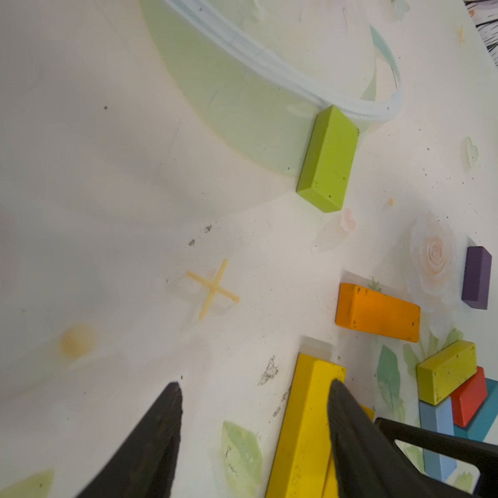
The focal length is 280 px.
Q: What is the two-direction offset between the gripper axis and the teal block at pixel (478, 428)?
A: Right by 0.223 meters, then down by 0.196 meters.
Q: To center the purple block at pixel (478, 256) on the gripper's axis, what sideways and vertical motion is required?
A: Right by 0.246 meters, then down by 0.067 meters.
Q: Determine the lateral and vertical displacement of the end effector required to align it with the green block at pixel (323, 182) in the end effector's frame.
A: Right by 0.041 meters, then up by 0.039 meters.
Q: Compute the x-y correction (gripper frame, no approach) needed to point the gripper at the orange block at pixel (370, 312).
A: Right by 0.079 meters, then down by 0.042 meters.
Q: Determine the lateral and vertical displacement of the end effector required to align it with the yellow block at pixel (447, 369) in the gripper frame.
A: Right by 0.173 meters, then down by 0.123 meters.
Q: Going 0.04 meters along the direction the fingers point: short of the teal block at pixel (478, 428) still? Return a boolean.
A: True
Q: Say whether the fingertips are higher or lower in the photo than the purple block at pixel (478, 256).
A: Lower.
